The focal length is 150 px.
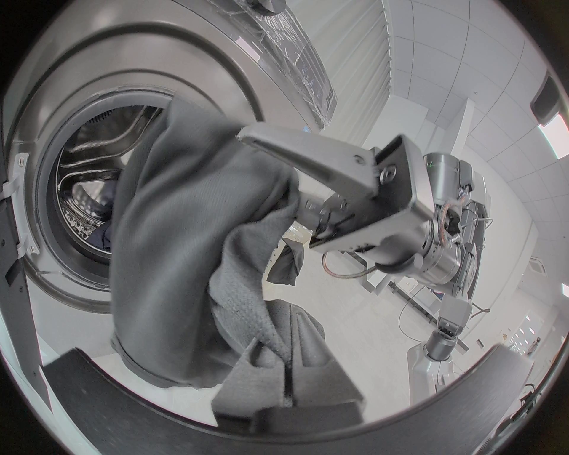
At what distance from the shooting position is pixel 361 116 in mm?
1539

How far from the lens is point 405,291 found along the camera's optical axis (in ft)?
6.22

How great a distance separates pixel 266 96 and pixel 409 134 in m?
2.94

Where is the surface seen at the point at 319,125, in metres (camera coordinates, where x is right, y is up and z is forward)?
(0.081, 0.232, 0.307)

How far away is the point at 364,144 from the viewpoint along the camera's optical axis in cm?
212.7

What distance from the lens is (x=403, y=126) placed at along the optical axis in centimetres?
183.3

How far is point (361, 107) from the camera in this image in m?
1.40

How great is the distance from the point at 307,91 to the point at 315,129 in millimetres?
98

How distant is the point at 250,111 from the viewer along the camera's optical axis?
0.631ft

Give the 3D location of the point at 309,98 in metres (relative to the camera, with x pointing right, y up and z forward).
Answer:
(0.047, 0.241, 0.233)

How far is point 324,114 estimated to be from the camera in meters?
0.28

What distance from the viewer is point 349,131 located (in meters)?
1.56

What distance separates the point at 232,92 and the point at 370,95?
2.24 meters

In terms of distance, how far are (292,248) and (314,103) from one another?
499 mm

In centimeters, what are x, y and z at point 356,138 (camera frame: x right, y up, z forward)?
(98.4, 121.4, 181.0)

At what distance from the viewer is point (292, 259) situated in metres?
0.61

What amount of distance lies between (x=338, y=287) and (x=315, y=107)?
56.27 inches

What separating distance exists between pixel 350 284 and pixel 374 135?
7.502ft
